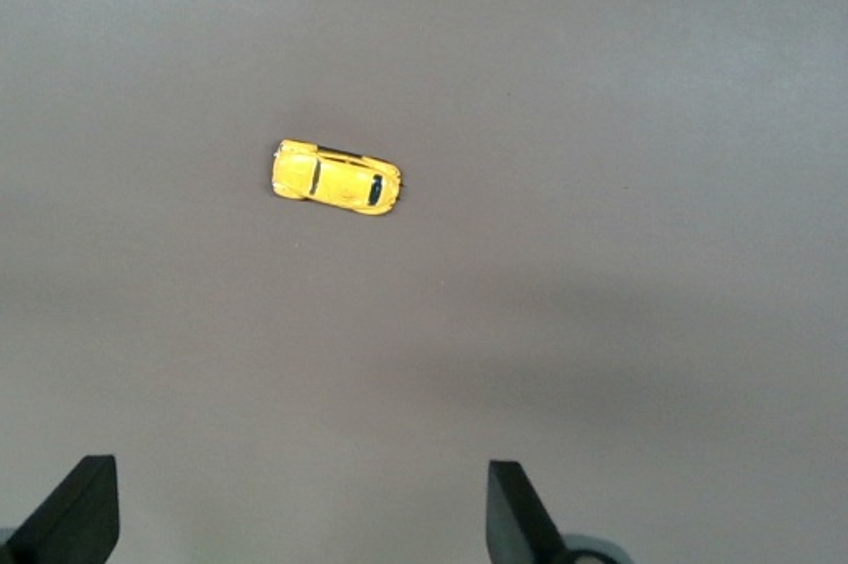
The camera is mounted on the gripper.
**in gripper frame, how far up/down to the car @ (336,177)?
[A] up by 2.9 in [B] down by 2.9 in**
[A] up by 2.9 in

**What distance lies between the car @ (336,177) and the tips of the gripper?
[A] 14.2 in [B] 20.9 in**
[A] 14.2 in

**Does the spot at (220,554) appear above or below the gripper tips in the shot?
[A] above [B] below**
[B] below

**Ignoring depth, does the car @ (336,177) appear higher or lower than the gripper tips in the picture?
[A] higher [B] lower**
[A] higher

